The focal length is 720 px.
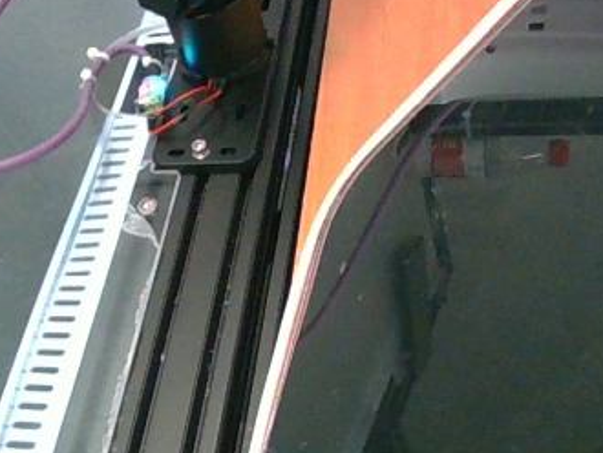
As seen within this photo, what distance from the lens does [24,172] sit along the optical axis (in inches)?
19.52

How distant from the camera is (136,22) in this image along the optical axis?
573 mm

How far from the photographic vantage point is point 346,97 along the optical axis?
1.595ft

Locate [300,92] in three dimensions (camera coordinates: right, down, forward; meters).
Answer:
(-0.001, -0.092, 0.499)

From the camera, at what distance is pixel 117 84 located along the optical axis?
0.53m

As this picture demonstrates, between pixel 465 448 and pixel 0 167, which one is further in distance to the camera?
pixel 0 167

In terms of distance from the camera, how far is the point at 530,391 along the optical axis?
61 millimetres

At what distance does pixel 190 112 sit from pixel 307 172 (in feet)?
0.31

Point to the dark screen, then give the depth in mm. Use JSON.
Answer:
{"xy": [585, 335], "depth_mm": 61}

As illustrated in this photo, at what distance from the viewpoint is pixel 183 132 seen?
1.564 feet

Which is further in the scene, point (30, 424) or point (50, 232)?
point (50, 232)

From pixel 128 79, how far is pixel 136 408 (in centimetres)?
26.3

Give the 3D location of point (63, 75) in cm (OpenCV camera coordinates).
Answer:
(-18.2, -11.5, 55.1)

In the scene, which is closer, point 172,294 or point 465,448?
point 465,448

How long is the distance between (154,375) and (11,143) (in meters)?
0.23

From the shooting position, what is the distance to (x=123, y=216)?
45.4 centimetres

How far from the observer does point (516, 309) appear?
71mm

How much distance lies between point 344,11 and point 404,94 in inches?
3.94
